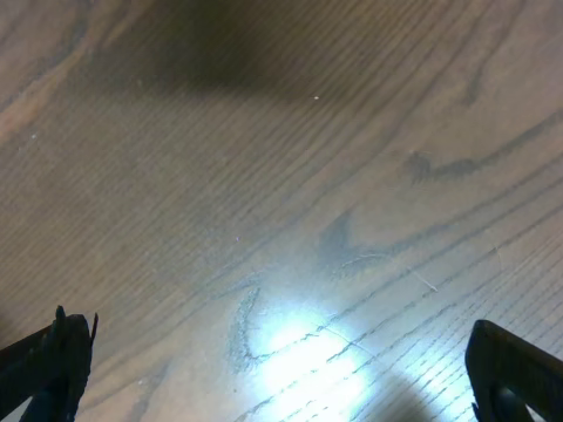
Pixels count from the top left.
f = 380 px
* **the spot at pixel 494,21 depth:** 0.230 metres.
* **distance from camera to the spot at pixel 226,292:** 0.255 metres.
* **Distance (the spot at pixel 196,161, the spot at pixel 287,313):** 0.117 metres.
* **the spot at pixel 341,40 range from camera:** 0.234 metres.
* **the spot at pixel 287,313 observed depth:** 0.255 metres.
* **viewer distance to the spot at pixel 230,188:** 0.247 metres.
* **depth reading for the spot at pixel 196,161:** 0.246 metres.
